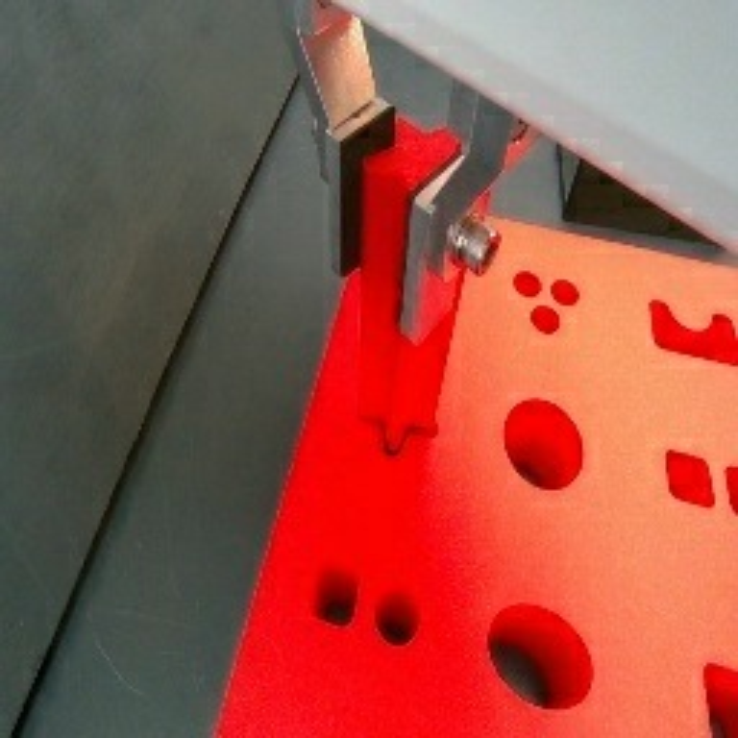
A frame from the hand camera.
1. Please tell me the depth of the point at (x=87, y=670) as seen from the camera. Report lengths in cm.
Estimated at 21cm.
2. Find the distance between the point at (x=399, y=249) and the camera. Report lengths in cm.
The camera is 13cm from the point at (x=399, y=249).
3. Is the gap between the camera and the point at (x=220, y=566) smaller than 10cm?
No
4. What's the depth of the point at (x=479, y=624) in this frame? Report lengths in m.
It's about 0.17m away.
